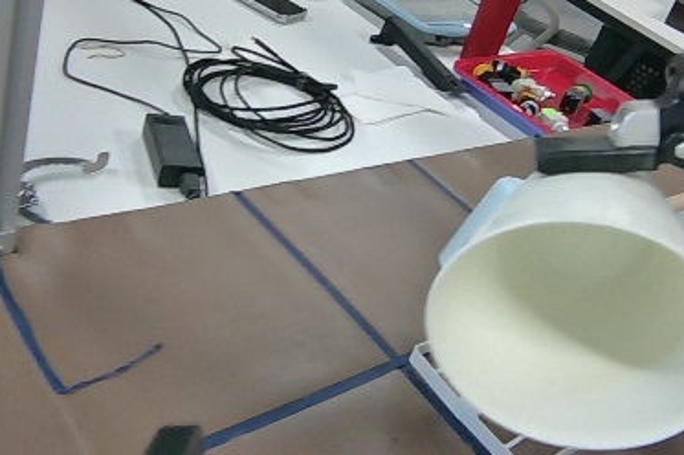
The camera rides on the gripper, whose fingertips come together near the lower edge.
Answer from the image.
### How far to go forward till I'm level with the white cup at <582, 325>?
0.138 m

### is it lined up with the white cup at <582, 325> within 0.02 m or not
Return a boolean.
False

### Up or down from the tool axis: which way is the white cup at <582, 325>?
Down

